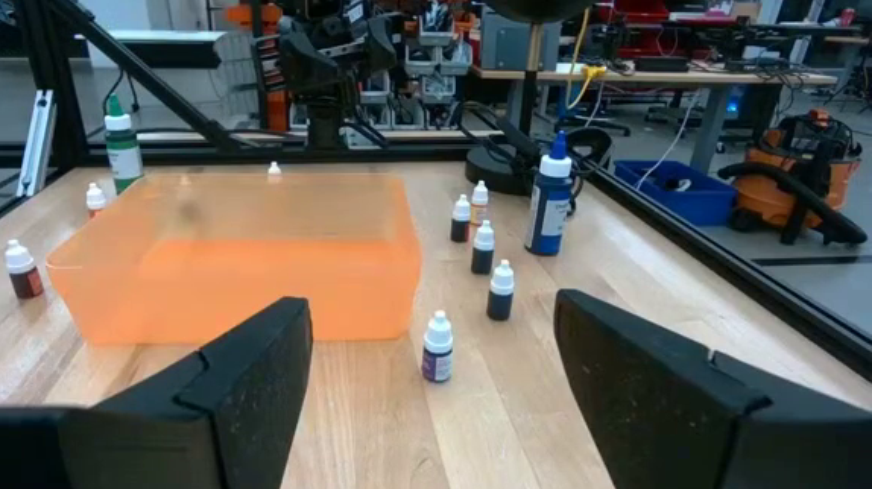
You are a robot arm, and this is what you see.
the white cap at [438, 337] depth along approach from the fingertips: 6.7 inches.
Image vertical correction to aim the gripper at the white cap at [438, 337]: Down.
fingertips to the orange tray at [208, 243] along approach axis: 13.6 inches.
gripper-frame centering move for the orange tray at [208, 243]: 7.3 inches to the left; 5.1 inches down.
